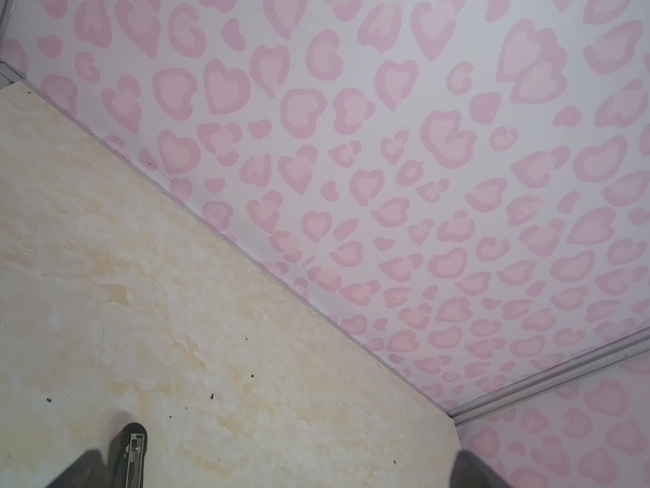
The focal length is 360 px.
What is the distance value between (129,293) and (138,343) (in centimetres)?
6.5

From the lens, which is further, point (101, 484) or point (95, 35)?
point (95, 35)

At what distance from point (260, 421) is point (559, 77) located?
2.020 ft

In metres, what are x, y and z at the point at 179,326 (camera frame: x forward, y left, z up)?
(0.461, 0.198, -0.105)

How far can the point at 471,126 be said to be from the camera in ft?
1.98

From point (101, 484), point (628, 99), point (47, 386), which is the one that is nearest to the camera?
point (101, 484)

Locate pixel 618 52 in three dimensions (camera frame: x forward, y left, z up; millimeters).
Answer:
(563, -387, 238)

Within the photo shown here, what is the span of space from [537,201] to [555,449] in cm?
51.9

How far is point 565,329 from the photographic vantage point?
2.746 feet

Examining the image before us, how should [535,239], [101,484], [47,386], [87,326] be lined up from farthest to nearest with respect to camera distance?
[535,239] > [87,326] > [47,386] > [101,484]

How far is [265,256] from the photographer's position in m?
0.71

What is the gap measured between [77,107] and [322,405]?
60.5 centimetres

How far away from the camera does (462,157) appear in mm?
627

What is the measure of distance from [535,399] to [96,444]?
942mm

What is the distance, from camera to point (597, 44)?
0.56 meters

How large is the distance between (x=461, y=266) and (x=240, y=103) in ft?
1.63

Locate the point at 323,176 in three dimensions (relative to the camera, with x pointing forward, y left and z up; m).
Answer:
(0.629, 0.008, 0.105)

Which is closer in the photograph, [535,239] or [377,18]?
[377,18]

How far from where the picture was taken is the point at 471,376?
3.006ft

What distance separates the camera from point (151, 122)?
1.840 ft

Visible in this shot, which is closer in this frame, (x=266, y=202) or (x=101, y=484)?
(x=101, y=484)

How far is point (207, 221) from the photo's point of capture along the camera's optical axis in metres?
0.66

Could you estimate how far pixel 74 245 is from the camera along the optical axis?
40.7cm
